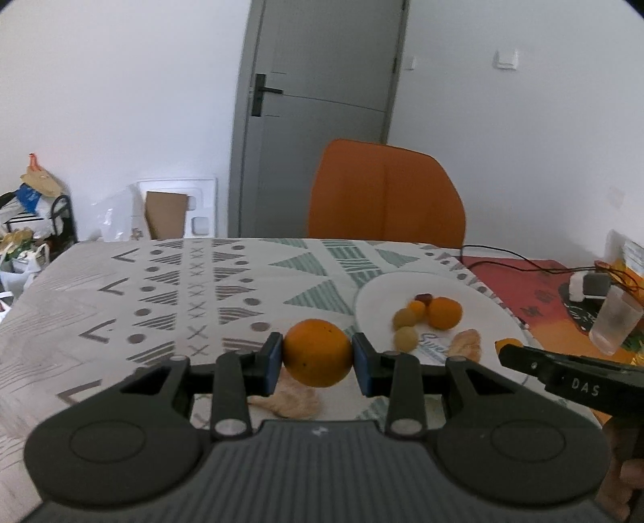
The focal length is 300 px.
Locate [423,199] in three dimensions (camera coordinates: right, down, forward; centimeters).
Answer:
(29.5, -19.8, 80.5)

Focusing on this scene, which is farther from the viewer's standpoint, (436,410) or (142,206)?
(142,206)

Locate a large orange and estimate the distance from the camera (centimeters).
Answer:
(318, 352), 12.7 centimeters

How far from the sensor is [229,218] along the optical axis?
1.65m

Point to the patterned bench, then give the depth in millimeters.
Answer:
(120, 290), 311 millimeters

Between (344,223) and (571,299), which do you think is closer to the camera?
(571,299)

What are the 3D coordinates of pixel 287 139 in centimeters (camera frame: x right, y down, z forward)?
(-17.7, -70.2, 151.8)

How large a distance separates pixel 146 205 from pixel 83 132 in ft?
2.02

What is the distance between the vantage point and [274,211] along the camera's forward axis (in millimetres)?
1697

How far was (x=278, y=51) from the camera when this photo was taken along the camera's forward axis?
1251 millimetres

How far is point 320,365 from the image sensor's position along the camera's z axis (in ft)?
0.41

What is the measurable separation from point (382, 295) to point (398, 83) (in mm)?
1643

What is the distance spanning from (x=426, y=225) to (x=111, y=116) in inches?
63.69

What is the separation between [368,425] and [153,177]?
1.72 metres

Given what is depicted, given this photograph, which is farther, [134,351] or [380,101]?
[380,101]

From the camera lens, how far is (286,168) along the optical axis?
1.60 meters

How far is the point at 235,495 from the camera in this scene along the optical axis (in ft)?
0.13

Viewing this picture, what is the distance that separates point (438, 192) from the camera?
796mm

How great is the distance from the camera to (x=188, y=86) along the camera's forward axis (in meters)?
1.23
